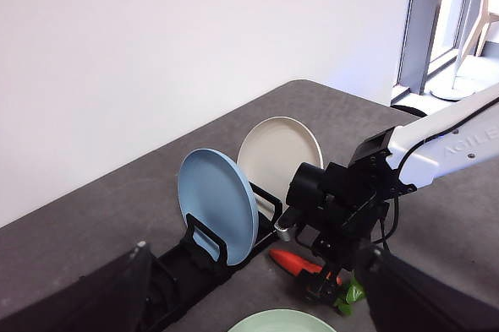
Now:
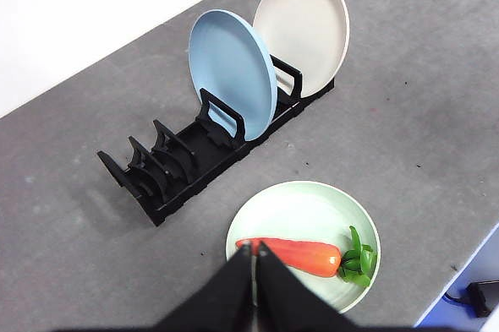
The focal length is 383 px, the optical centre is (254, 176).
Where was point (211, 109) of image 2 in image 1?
[196, 232]
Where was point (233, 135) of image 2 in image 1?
[215, 259]
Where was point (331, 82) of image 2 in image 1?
hidden
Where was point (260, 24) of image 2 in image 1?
[245, 156]
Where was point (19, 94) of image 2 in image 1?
[8, 213]
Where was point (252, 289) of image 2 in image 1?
on the gripper
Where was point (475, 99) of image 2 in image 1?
[442, 229]
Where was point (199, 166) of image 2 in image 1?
[180, 291]
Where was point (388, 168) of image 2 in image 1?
hidden
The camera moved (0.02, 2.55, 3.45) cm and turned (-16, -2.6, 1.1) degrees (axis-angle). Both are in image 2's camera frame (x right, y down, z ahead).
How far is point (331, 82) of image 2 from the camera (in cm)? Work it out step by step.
Match in image 1: hidden, so can't triangulate
Estimated depth ~ 70.3 cm
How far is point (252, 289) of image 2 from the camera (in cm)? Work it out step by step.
Match in image 1: it moves with the camera, so can't triangulate
Estimated depth ~ 11.4 cm
